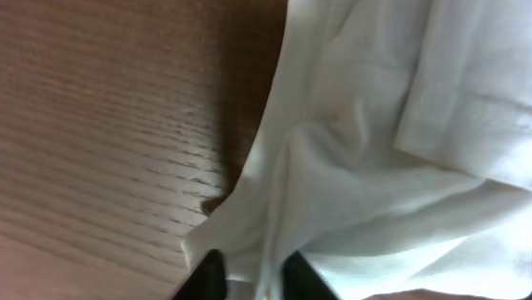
How far does the hand have to reach forward to get level with the white fabric seen at x=399, y=224? Tell me briefly.
Around 14 mm to go.
Compute the x-y correction (end-effector frame, no approach) needed to point the gripper at the white fabric seen at x=399, y=224. Answer in a sentence.
50 mm to the right and 4 mm up should do it.
